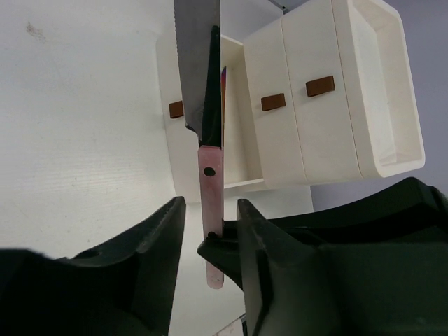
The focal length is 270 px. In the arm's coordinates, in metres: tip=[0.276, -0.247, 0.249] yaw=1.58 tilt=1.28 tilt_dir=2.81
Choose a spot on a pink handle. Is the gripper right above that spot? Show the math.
Pink handle: pixel (208, 176)
Spot straight below the gripper: (211, 203)
Offset right in the picture ≈ -0.012 m
Offset up in the picture ≈ 0.012 m
Picture right, in the arm's axes = (cos(yaw), sin(yaw)) = (cos(1.58), sin(1.58)) = (-0.009, 1.000)
Picture up, in the arm's axes = (-sin(yaw), cos(yaw)) = (-1.000, -0.009)
Move = offset right × picture right + offset up × picture up = -0.012 × (-0.009, 1.000) + 0.012 × (-1.000, -0.009) = (-0.012, -0.012) m
Target = tip + move = (0.276, -0.247) + (-0.012, -0.012) = (0.264, -0.259) m
Distance to move = √((-0.012)² + (-0.012)²) = 0.017 m
Lined up (within 0.02 m)? 0.017 < 0.02, so yes
